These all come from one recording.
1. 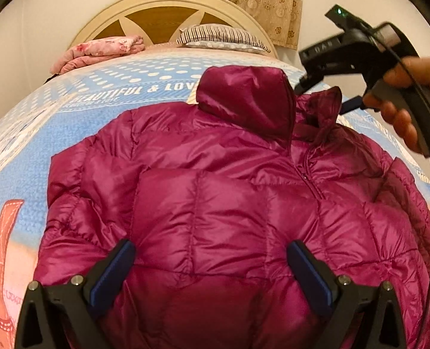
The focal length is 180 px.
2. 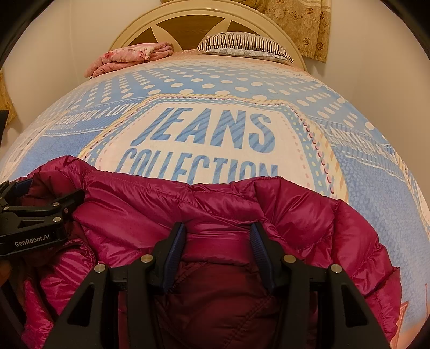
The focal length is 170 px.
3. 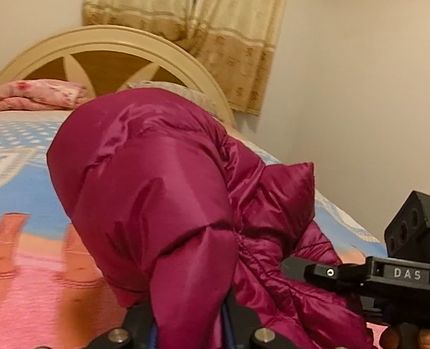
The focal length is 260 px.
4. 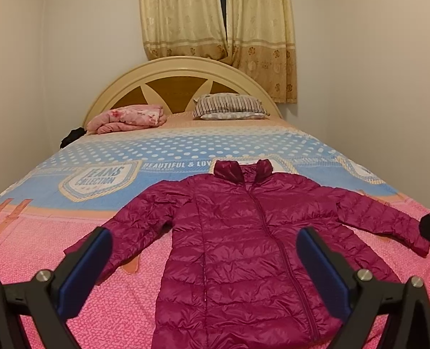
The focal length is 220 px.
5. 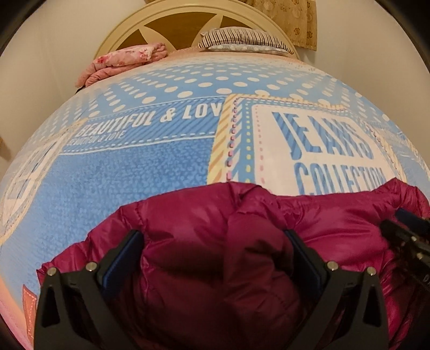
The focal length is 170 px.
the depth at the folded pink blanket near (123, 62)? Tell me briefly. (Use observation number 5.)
About 61.4 centimetres from the camera.
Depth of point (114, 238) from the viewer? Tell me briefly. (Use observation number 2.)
9.5 centimetres, roughly.
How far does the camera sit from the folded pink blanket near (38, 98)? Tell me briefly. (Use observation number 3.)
It's 104.1 centimetres away.
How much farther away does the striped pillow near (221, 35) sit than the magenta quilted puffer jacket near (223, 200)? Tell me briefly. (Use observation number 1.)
The gap is 82.8 centimetres.
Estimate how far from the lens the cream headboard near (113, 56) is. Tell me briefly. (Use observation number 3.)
154.9 centimetres, roughly.
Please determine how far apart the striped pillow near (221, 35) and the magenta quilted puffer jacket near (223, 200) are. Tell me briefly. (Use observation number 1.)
approx 125.2 centimetres
